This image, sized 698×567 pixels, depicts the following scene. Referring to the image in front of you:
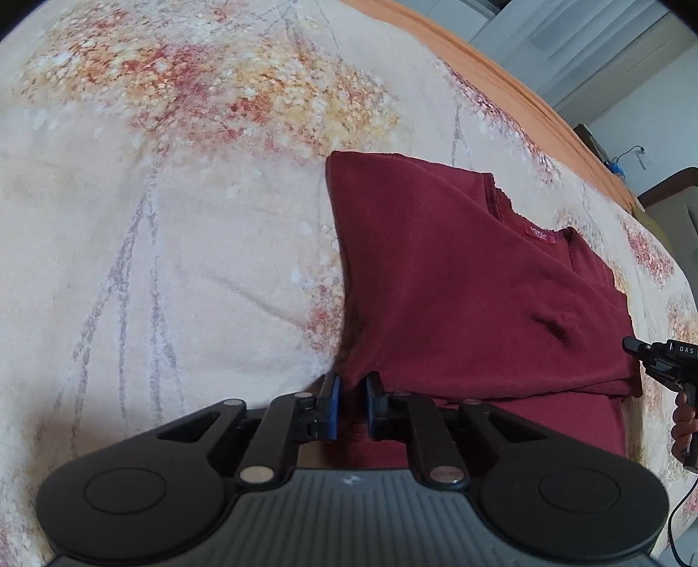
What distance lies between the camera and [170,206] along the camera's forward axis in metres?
0.14

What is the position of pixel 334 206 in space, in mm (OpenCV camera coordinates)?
(-10, -55, 177)

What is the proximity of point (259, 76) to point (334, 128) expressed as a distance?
0.205ft

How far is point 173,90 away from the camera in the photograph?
139 millimetres

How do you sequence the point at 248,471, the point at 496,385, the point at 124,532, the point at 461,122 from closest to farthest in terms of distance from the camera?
the point at 124,532
the point at 248,471
the point at 496,385
the point at 461,122

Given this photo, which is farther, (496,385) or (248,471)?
(496,385)

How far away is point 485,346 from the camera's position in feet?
0.62

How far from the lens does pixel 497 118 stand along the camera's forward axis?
0.29 metres

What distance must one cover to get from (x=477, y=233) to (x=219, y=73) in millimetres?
198

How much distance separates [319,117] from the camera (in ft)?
0.60

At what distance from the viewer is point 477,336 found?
18.8 cm

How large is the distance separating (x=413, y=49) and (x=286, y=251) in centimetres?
27.3

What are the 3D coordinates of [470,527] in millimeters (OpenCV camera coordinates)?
(21, 40, 44)

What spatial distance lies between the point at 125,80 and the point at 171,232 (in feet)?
0.37

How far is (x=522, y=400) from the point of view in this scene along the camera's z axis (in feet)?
0.68

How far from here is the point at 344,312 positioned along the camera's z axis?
0.17 meters

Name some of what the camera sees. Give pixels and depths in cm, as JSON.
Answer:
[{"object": "bed", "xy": [175, 262], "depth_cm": 13.2}, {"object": "maroon shirt", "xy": [458, 284], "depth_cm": 18.7}]

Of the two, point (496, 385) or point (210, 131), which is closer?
point (210, 131)
